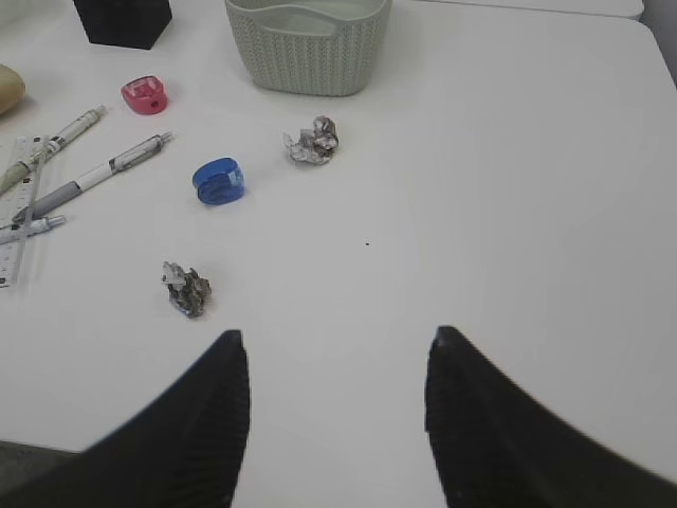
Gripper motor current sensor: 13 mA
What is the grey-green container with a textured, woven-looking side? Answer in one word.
Basket
Any idea how far point (170, 300) is from point (589, 199)? Use m.
approx. 0.354 m
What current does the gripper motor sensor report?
The gripper motor sensor reports 13 mA.
Which is closer to where the photo was taken from, point (8, 276) or point (191, 30)?
point (8, 276)
Estimate depth: the paper ball at (187, 289). Use m.
approx. 0.369 m
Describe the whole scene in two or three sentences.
A white tabletop holds small objects, mostly on the left, including pens, a ruler, a red item, a blue item and two crumpled silvery pieces. A grey-green basket and a black object stand near the far edge. Two dark gripper fingers reach in from the bottom of the view.
Based on this photo, what's the distance between the paper ball at (187, 289) and point (8, 276)? Use m.
approx. 0.139 m
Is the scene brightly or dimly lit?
The scene is brightly lit.
